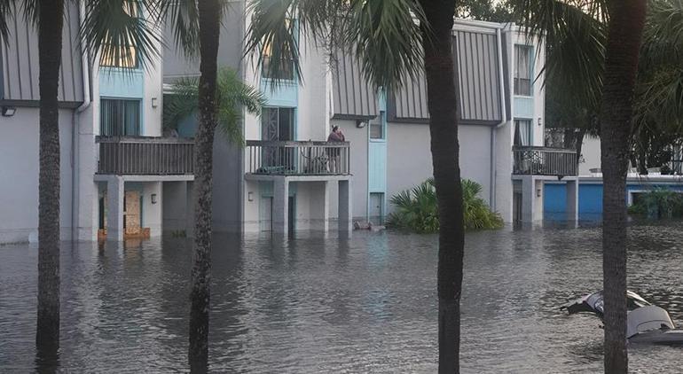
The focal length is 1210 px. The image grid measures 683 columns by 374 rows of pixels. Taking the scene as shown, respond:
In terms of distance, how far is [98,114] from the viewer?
36969mm

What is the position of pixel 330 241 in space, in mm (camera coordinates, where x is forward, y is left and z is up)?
(39031, 356, -1753)

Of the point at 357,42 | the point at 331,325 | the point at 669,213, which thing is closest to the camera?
the point at 357,42

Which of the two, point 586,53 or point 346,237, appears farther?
point 346,237

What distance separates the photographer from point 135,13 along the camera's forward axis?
1580cm

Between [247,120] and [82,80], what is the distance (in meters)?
6.74

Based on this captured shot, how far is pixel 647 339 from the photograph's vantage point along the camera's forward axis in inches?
691

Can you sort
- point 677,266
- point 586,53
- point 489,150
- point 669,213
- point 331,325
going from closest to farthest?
point 586,53
point 331,325
point 677,266
point 489,150
point 669,213

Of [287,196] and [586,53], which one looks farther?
[287,196]

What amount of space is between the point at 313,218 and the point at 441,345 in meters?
32.2

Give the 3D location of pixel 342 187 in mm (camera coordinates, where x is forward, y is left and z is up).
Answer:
(43344, -47, -16)

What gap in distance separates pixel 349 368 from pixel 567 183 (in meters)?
40.4

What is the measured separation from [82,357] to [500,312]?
8.19 m

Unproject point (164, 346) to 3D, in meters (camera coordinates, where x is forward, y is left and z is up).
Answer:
(17.20, 2.51, -2.26)

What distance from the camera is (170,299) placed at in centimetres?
2289

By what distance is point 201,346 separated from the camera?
1266 cm

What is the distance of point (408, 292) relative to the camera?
960 inches

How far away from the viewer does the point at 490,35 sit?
50562mm

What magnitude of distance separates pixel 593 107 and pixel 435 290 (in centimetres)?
1236

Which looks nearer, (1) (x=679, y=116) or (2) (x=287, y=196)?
(1) (x=679, y=116)

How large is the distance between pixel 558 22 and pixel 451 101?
147 centimetres

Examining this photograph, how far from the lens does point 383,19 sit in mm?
9492

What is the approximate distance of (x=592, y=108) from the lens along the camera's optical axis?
12750 millimetres
